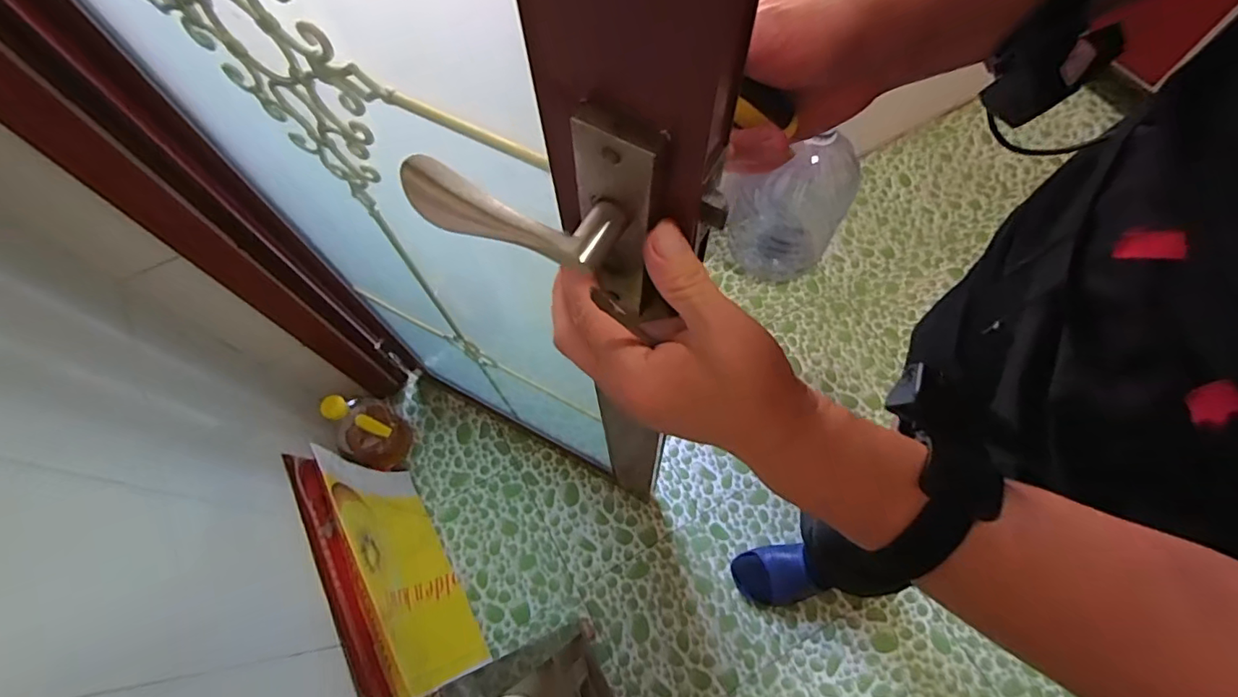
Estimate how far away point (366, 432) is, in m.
1.06
